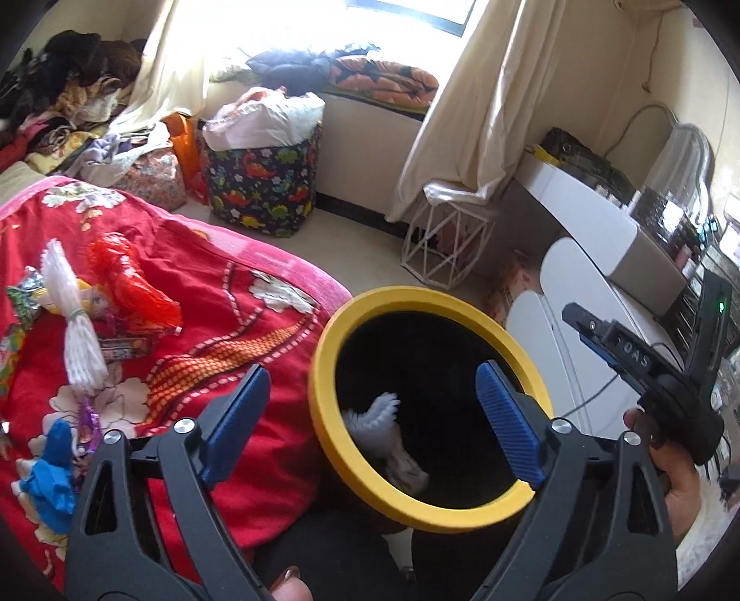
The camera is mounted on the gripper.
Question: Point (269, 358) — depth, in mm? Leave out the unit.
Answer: 237

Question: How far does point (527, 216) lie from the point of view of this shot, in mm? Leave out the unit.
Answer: 1235

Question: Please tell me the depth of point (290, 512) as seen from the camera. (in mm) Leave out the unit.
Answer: 171

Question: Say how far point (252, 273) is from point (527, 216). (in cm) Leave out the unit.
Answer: 136.4

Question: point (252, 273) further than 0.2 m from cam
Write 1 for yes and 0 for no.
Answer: 1

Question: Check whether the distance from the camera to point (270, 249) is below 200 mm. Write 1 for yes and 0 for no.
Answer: 0

